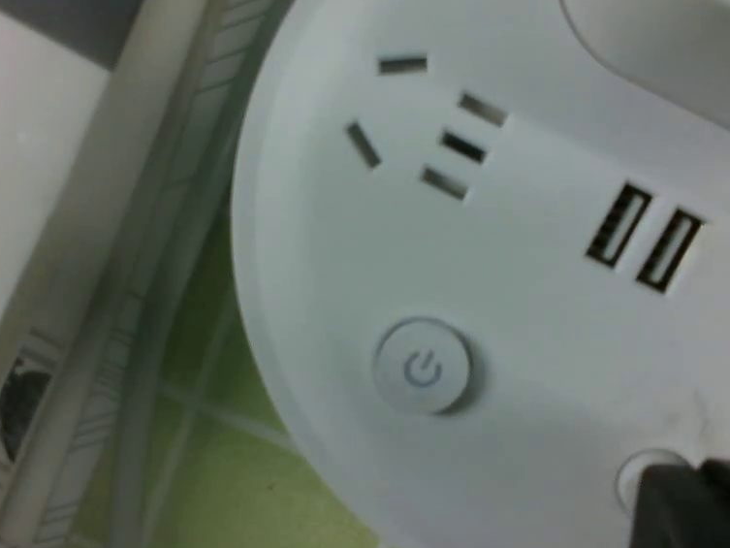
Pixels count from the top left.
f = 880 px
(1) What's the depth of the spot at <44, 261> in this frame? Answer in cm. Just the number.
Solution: 15.1
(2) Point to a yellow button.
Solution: Can't see any yellow button
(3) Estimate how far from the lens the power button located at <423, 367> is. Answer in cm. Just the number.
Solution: 14.7
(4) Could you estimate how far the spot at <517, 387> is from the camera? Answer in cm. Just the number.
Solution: 14.8
